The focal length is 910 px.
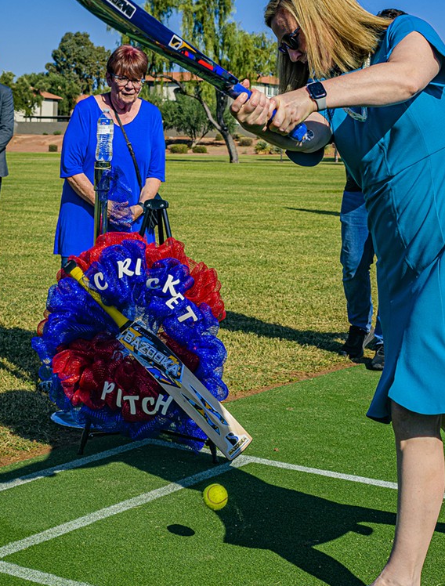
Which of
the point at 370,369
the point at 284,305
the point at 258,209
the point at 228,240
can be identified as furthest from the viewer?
the point at 258,209

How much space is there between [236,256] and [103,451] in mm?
9812

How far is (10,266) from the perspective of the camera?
45.3 ft

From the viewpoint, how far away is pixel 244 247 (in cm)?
1659

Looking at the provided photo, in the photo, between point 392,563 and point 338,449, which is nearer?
point 392,563

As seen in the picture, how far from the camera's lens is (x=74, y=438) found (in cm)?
613

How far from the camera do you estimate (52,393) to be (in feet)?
18.3

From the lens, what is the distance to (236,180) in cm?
4120

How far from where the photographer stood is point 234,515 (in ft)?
15.3

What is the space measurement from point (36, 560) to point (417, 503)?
1805 mm

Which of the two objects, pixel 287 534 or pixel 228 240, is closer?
pixel 287 534

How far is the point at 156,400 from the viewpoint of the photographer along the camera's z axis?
5.32m

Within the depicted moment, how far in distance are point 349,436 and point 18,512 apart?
2.36m

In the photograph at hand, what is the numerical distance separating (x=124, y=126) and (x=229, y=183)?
105 ft

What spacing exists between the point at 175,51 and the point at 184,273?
2380mm

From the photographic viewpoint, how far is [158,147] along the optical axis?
21.8 feet

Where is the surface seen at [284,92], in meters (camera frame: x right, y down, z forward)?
(0.24, -0.76, 3.44)

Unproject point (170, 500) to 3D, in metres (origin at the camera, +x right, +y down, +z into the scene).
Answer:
(-0.28, 1.12, 4.88)

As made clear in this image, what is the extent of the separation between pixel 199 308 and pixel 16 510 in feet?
4.93

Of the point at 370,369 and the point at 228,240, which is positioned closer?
the point at 370,369

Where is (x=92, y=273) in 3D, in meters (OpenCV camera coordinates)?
(-0.75, -0.11, 5.29)

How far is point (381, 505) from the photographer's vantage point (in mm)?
4776

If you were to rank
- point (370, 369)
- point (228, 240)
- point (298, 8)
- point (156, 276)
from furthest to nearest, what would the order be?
point (228, 240)
point (370, 369)
point (156, 276)
point (298, 8)
